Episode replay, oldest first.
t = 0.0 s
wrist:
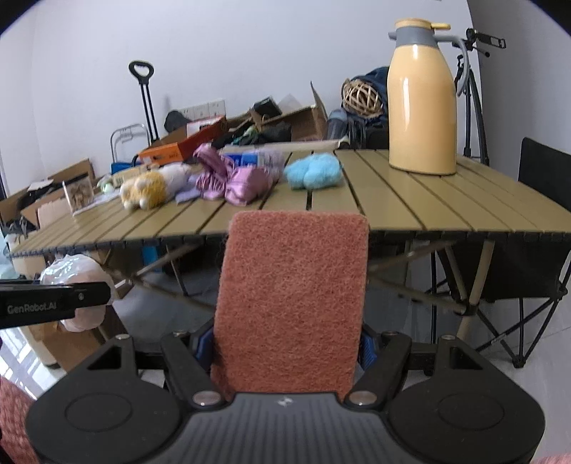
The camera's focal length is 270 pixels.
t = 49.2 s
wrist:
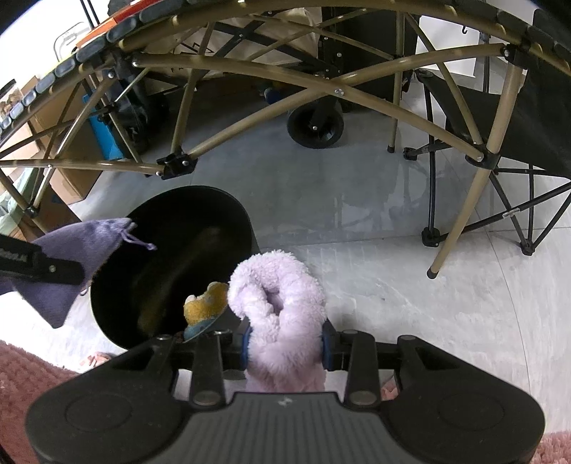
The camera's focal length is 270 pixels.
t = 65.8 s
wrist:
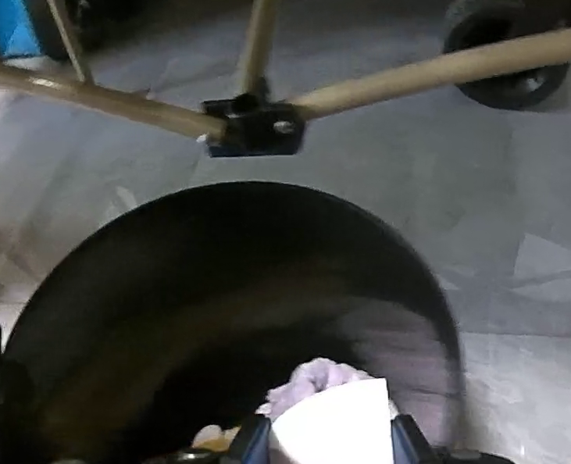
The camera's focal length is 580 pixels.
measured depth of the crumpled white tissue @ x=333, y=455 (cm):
12.6
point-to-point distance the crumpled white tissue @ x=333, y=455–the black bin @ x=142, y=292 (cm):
23.3
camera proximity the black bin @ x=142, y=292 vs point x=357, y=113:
black bin @ x=142, y=292
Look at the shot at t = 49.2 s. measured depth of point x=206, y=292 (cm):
44.6
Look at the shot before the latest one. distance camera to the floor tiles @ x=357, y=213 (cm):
60.8
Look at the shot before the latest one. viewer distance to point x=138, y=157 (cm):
74.9
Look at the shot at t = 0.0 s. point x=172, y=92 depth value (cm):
111.0
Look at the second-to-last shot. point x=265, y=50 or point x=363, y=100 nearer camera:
point x=363, y=100
